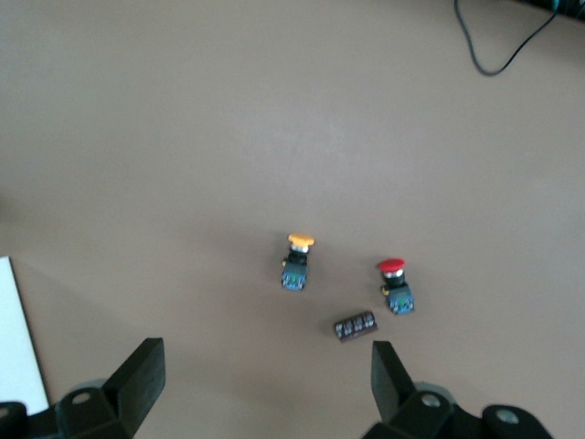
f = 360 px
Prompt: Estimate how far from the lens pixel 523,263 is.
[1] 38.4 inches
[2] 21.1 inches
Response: [2] 21.1 inches

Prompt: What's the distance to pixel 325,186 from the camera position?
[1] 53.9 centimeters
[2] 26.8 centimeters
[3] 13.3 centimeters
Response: [1] 53.9 centimeters

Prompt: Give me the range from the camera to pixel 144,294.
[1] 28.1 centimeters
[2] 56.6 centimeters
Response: [2] 56.6 centimeters

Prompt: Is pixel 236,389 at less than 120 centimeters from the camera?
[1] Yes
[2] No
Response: [1] Yes

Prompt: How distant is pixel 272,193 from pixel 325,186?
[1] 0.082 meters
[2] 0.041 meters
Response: [1] 0.082 meters

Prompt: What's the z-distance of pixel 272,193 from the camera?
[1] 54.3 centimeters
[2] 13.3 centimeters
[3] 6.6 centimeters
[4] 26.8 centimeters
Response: [1] 54.3 centimeters

